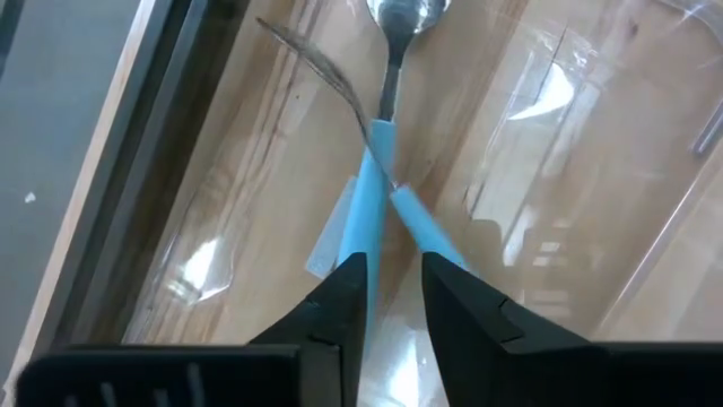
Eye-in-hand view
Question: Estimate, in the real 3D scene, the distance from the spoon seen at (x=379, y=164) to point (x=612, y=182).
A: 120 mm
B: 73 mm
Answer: B

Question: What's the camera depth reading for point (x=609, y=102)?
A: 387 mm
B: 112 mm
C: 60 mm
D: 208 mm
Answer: B

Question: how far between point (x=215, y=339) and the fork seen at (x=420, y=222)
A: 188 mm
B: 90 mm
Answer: B

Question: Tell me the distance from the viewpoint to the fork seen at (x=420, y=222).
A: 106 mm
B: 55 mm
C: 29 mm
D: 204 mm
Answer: A

